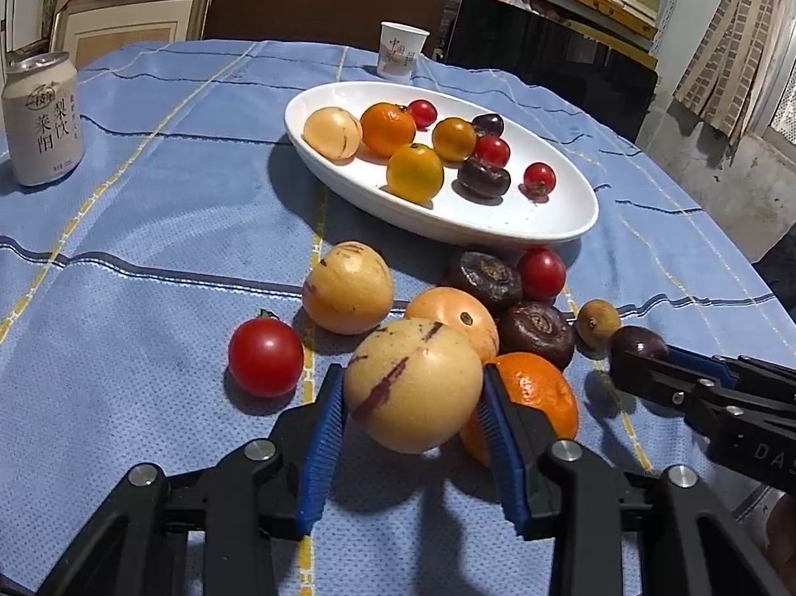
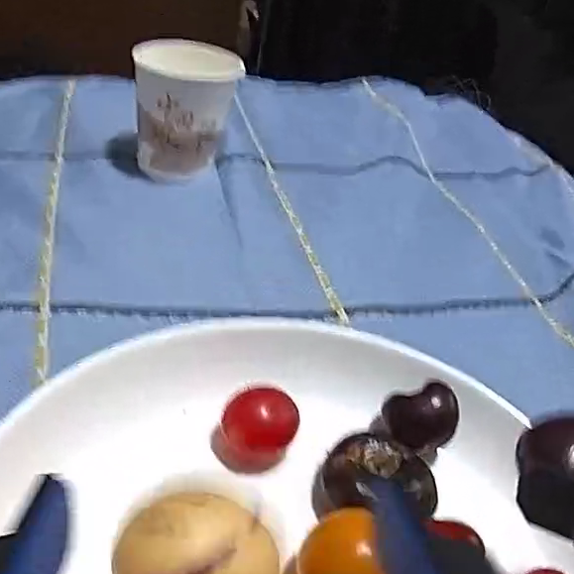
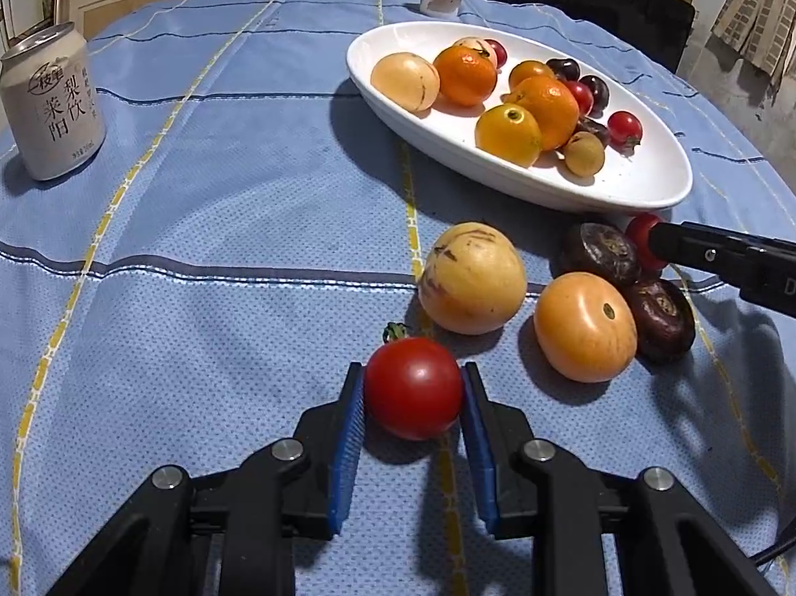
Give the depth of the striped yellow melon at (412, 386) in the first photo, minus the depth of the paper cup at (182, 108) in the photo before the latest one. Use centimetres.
-26.7 cm.

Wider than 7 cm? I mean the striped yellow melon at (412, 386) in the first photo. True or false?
False.

